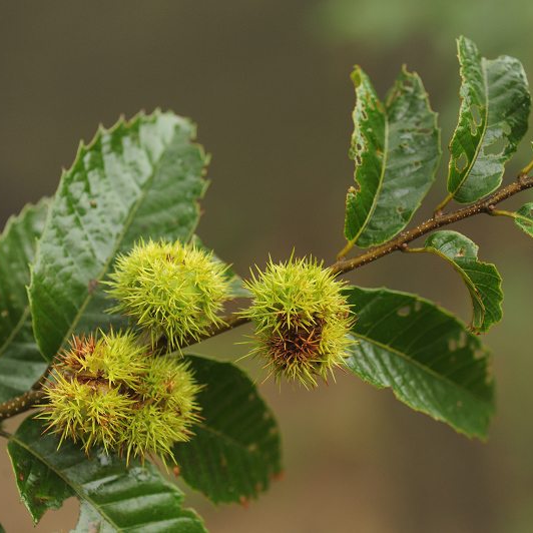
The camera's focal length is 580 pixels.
| the young chestnut fruit at column 119, row 397_width | 4.5 cm |
| the young chestnut fruit at column 119, row 397 range from camera | 16.4 cm |
